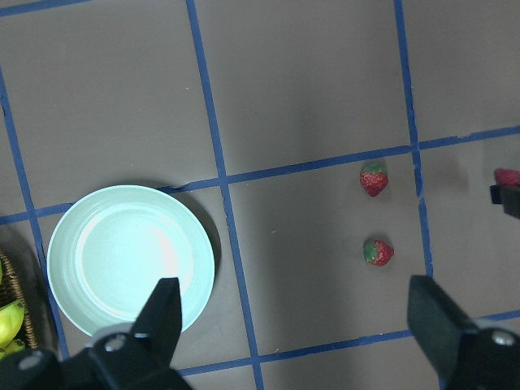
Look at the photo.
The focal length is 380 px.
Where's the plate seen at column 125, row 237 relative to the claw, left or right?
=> left
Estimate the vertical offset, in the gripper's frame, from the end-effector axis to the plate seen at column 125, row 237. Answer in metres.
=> down 0.072 m
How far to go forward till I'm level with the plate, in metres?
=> 0.275 m
